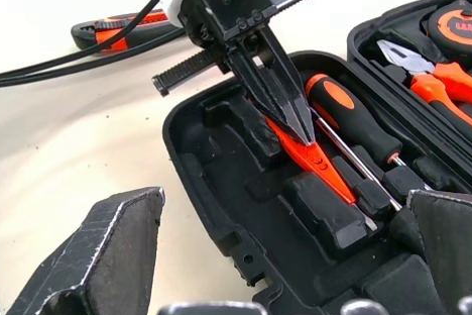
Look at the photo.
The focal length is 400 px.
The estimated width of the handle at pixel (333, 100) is 2.3 cm.
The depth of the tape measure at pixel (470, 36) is 29.2 cm.
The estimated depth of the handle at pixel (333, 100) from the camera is 26.5 cm.
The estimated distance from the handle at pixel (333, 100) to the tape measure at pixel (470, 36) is 12.1 cm.
